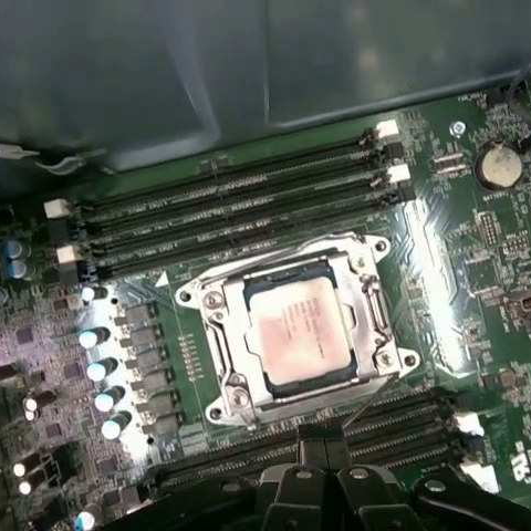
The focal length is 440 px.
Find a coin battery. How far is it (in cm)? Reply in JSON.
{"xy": [497, 167], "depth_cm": 20.9}
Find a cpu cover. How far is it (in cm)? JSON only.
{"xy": [368, 315], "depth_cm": 20.3}
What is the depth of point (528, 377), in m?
0.213
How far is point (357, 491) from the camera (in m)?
0.101
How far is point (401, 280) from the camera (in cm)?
21.0
